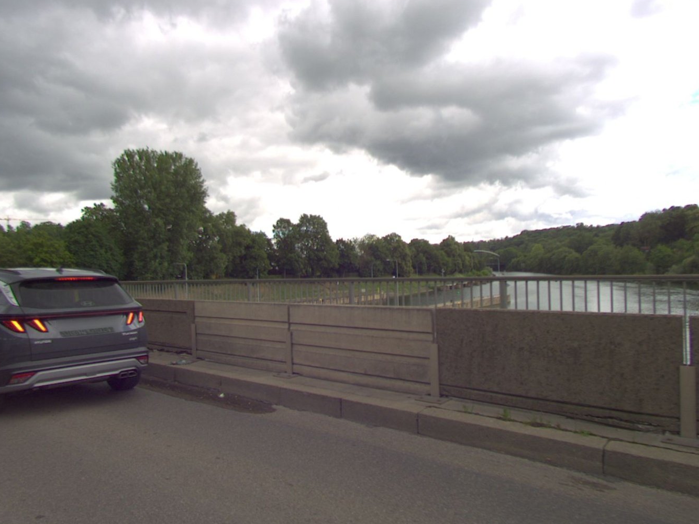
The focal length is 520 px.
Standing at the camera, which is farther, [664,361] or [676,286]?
[676,286]

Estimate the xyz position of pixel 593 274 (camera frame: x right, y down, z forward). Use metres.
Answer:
(2.62, 0.13, 5.68)

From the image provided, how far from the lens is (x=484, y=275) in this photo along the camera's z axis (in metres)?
6.48

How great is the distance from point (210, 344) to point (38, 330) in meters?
2.87

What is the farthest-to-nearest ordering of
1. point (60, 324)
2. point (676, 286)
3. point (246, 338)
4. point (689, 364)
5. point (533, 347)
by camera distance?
1. point (246, 338)
2. point (676, 286)
3. point (60, 324)
4. point (533, 347)
5. point (689, 364)

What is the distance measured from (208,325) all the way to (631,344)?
5527 mm

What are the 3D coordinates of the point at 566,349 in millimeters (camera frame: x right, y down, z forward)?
(1777, 701, 4308)

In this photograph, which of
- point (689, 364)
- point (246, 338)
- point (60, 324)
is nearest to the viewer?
point (689, 364)

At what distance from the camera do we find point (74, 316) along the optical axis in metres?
4.96

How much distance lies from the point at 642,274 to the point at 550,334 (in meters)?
1.64

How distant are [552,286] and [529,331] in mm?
1642

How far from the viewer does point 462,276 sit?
6.64m

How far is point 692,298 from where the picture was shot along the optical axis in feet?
16.9

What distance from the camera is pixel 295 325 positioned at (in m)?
6.45

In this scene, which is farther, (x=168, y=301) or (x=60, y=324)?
(x=168, y=301)

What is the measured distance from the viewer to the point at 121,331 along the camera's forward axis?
5290 millimetres

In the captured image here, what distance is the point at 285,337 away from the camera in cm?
652

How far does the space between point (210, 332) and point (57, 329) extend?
2815 mm

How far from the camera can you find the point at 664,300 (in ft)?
17.6

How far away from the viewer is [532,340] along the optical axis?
179 inches

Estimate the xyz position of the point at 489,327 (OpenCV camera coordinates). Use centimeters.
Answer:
(128, 58, 480)

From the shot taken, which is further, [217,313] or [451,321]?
[217,313]

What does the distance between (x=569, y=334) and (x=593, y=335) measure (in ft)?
0.60
